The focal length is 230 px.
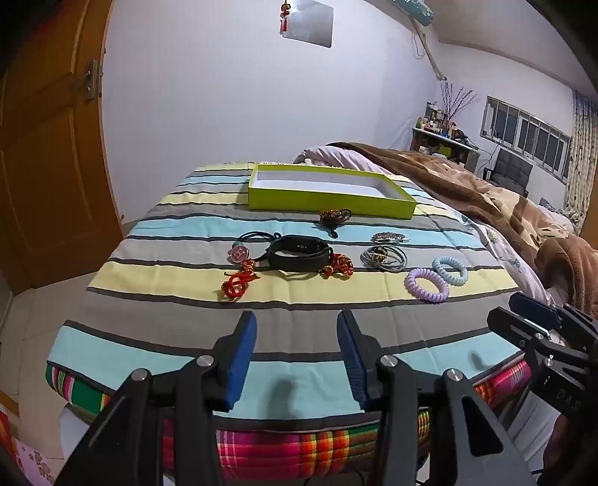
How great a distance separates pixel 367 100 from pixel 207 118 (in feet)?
4.269

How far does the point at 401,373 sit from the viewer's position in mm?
69

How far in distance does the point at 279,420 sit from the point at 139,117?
1.380m

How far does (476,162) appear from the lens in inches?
69.86

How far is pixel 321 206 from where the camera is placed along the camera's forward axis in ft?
1.111

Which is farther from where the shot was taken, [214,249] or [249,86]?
[249,86]

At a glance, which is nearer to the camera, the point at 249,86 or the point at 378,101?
the point at 249,86

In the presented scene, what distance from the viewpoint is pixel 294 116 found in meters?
1.326

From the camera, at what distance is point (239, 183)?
1.411 ft

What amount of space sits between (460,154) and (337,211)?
2503mm

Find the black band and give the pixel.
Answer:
(299, 254)

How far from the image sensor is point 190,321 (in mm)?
168

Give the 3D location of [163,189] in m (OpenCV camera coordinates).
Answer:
(-0.777, -0.399, 1.159)

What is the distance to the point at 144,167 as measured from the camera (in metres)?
1.019

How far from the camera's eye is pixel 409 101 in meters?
1.746

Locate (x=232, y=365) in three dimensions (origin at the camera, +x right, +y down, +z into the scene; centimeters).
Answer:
(-2.4, 4.1, 7.7)

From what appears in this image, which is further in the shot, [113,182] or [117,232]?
[113,182]

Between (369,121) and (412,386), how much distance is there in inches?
82.55
